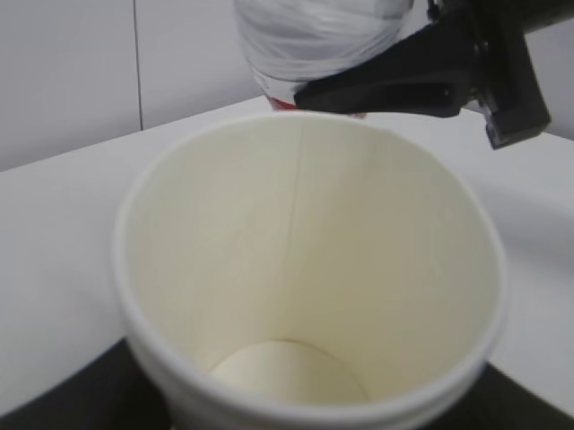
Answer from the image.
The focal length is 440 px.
Which object has the greater depth, the spot at pixel (39,180) or the spot at pixel (513,365)? Answer: The spot at pixel (39,180)
Between the spot at pixel (117,49) and the spot at pixel (169,125), what's the distance? Use mm. Answer: 87 millimetres
Along the viewing direction, how far away is the spot at pixel (567,41)? Use mm. Answer: 537 millimetres
What's the distance from my viewpoint to the spot at pixel (117,49)? Use mm. Answer: 388 millimetres
